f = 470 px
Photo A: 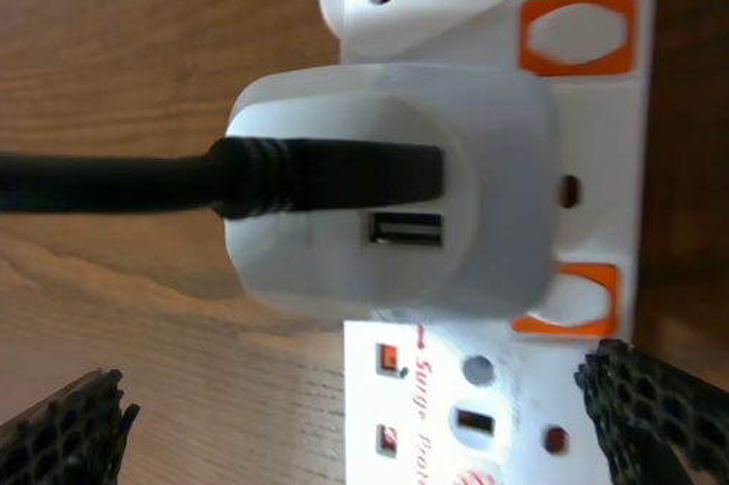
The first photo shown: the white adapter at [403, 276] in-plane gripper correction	1.2 cm right; 3.1 cm up.
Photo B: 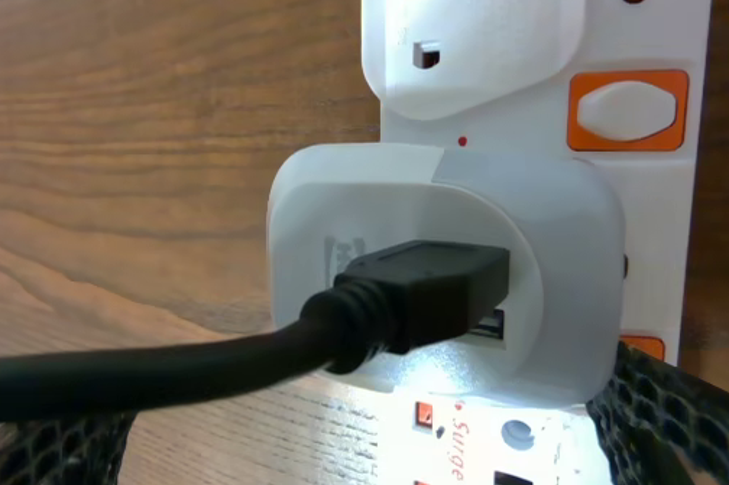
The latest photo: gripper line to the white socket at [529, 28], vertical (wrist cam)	6.9 cm up.
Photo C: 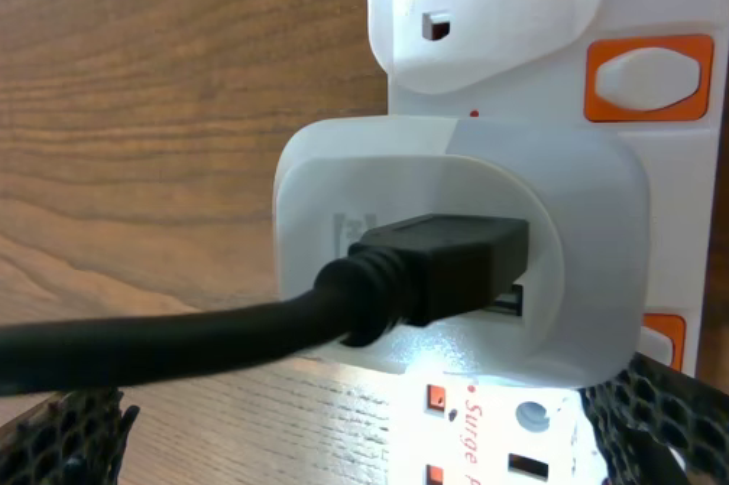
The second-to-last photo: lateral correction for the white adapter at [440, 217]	Right.
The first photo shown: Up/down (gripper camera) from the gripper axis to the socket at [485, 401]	Down.
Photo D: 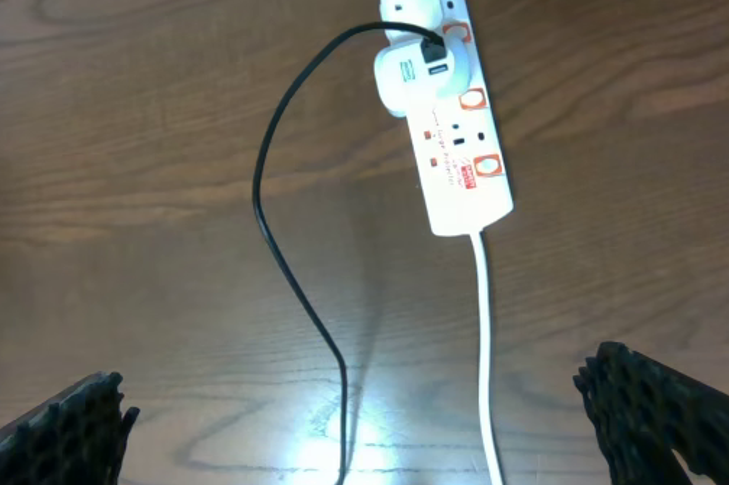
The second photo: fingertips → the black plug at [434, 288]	5.3 cm.
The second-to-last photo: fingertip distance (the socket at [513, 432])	4.5 cm.
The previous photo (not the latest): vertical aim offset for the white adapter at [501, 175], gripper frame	4.9 cm up.
